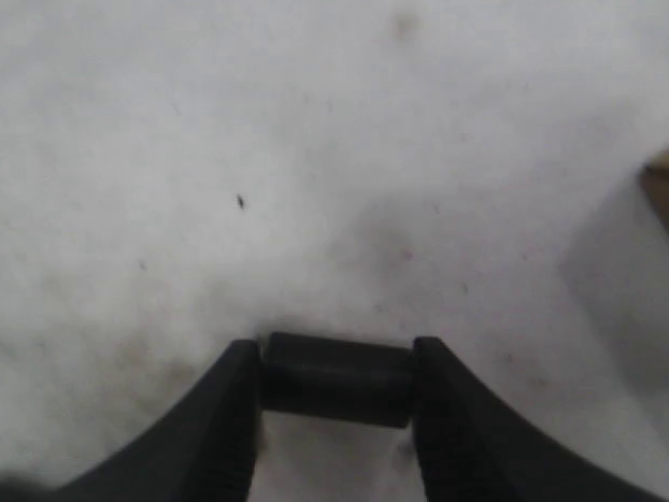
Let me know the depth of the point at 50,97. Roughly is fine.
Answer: approximately 0.11 m
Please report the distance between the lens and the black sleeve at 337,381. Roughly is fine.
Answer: approximately 0.12 m
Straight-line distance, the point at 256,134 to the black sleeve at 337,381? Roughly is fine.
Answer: approximately 0.06 m
